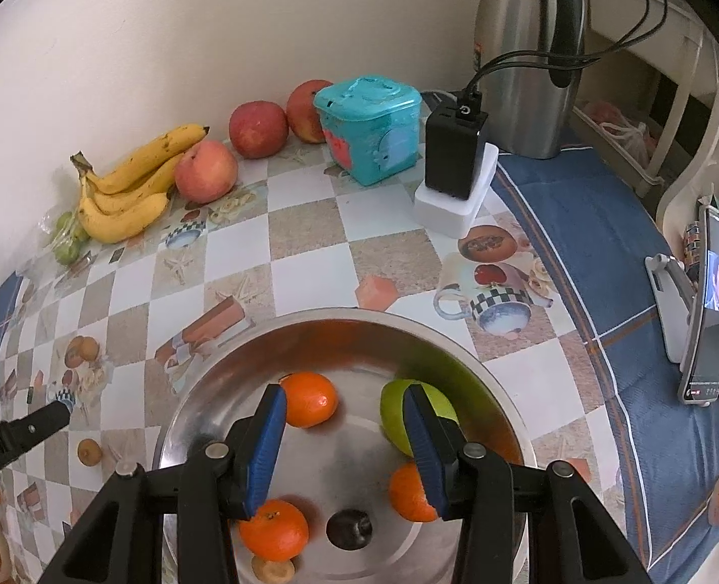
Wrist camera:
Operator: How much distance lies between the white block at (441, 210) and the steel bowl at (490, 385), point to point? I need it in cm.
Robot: Around 13.9 cm, point to point.
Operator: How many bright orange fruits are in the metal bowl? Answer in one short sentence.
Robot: There are three bright orange fruits in the bowl.
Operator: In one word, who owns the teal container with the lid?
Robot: I can't tell who owns it from the photo.
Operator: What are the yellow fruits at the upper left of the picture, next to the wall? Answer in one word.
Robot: Bananas
